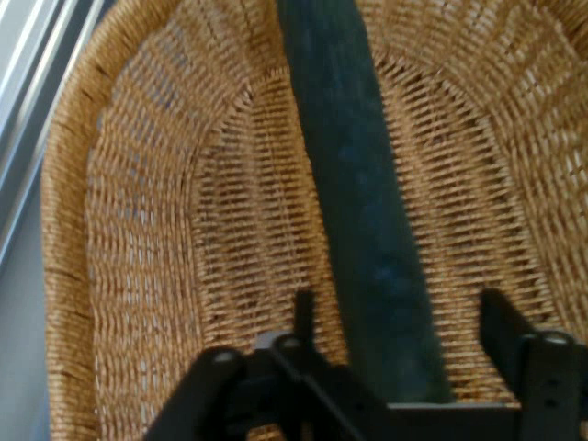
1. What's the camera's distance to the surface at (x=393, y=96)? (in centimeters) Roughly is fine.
32
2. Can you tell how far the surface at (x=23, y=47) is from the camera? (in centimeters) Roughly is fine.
39
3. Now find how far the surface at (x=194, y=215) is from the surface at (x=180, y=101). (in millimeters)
68
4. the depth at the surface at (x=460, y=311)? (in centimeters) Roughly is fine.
27
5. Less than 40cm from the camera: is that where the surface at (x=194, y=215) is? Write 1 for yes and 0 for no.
1
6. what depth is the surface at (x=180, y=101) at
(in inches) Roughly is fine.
13
